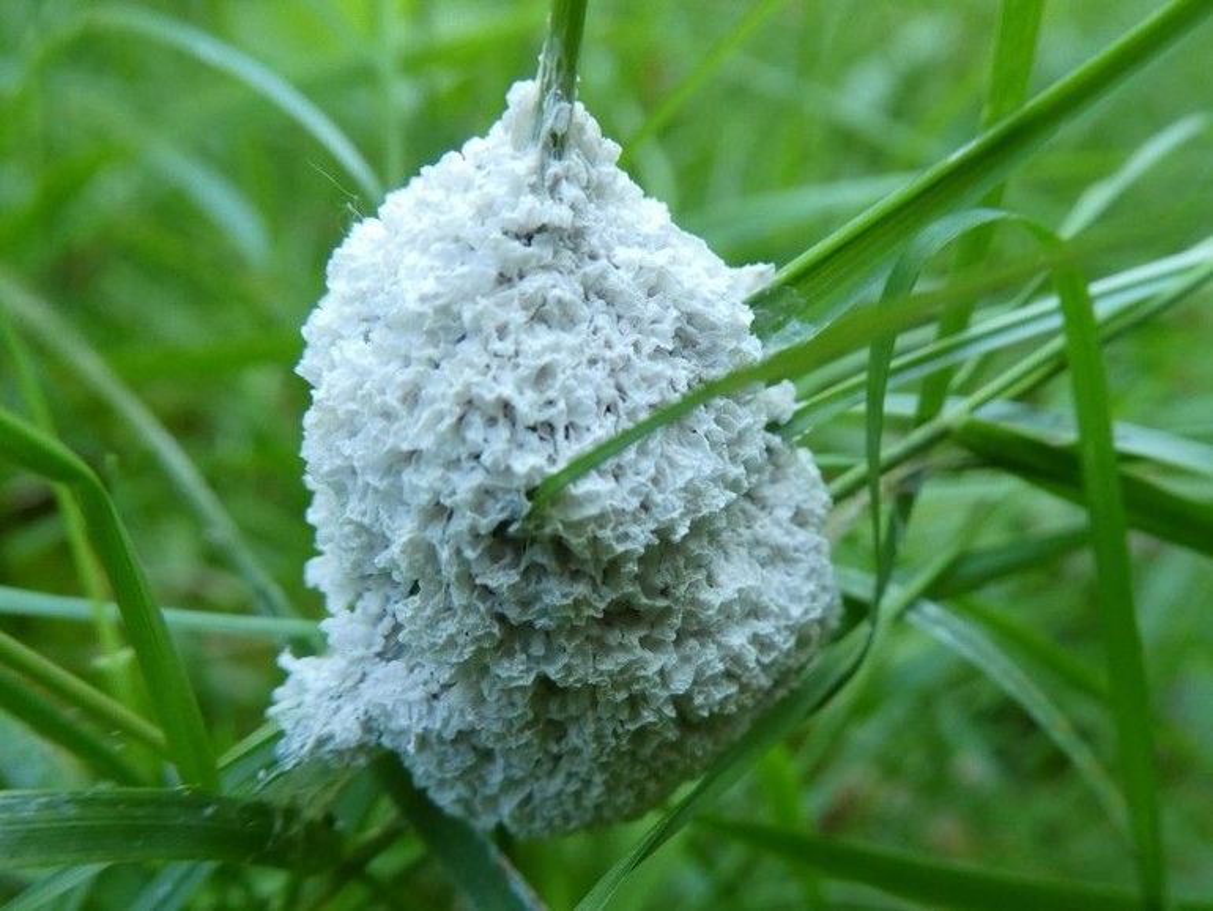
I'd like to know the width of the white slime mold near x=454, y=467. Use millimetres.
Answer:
Around 36mm
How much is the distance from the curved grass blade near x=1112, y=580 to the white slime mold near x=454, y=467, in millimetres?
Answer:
Around 51mm
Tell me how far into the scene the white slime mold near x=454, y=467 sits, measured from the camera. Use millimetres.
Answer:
Around 130mm
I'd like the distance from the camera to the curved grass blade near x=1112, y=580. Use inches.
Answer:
Around 5.7in
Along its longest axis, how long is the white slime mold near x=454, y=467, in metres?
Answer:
Around 0.052m
